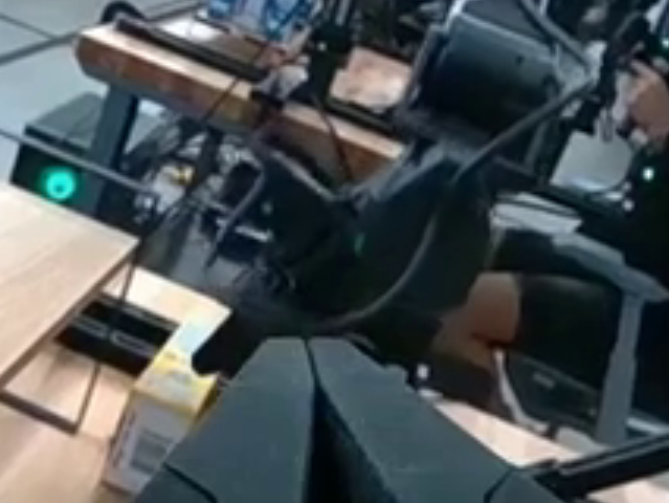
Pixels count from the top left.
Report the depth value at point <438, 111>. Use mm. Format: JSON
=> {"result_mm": 555}
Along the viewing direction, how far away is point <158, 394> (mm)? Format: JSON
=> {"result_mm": 626}
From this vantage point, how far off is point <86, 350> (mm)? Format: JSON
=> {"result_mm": 775}
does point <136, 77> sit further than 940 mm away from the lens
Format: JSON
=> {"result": true}
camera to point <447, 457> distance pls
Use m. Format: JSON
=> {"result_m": 0.079}
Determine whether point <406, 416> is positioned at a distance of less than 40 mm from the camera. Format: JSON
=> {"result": false}
